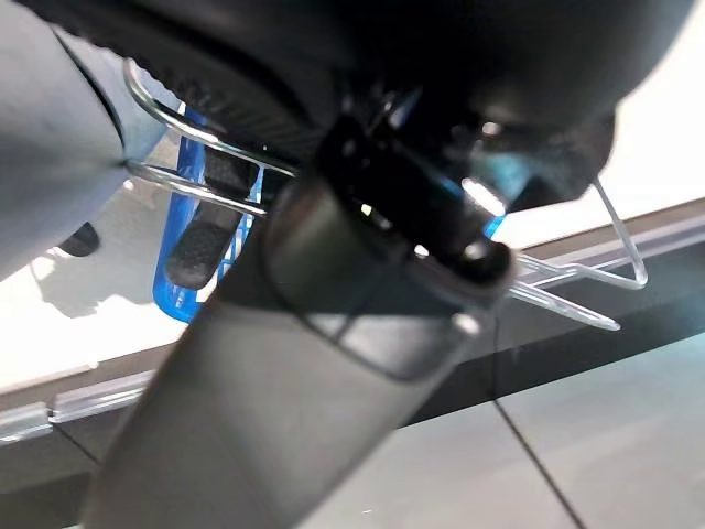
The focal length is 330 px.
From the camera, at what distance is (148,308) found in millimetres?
533

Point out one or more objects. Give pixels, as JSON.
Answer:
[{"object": "wire handle", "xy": [201, 189]}]

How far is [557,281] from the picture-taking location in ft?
1.791

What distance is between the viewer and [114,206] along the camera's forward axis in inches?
17.67

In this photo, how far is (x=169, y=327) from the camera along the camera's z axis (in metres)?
0.559
